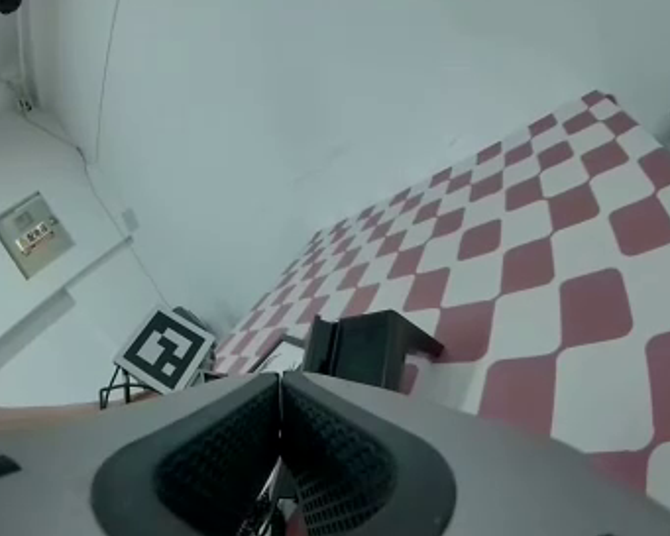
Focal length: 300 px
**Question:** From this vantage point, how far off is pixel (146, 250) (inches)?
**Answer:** 82.6 in

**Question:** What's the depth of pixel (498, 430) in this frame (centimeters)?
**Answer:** 7.5 cm

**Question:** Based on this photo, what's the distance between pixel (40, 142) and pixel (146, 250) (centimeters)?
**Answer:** 131.9 cm

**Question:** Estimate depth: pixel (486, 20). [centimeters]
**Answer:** 49.5 cm

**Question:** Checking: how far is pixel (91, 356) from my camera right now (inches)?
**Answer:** 68.7 in

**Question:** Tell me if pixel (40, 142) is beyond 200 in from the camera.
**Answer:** no

